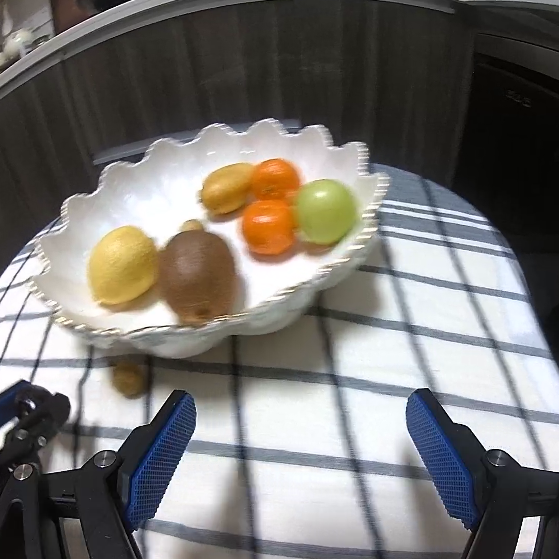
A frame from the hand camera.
Q1. To slide the white scalloped bowl at column 153, row 193 to the nearest side edge of the photo, which way should it move, left or right?
A1. left

Q2. Looking at a see-through print of this image from the printed side, is the kiwi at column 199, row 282 to the right or left of the green fruit at column 325, row 203?
A2. left

Q3. Pushing the green fruit at column 325, row 203 away from the lemon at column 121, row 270: left or right, camera view?
A3. right

Q4. If the left and right halves of the photo were swapped, would the part of the white scalloped bowl at column 153, row 193 end up in the left half?
A4. no

